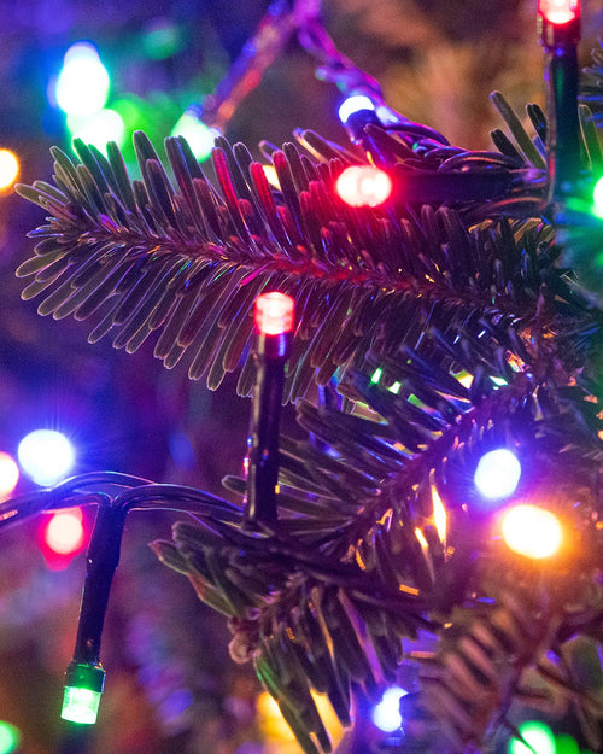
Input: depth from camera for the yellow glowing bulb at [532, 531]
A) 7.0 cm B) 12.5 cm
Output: B)
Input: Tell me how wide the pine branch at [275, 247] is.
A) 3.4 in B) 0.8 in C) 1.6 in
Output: C)
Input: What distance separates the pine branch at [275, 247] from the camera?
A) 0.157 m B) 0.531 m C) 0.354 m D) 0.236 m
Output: A)
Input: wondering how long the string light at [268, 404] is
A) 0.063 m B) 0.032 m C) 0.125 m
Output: B)
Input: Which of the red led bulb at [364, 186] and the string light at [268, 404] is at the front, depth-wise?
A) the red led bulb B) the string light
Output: B)
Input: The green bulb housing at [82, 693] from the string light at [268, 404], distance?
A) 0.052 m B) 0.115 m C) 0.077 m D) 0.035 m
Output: A)
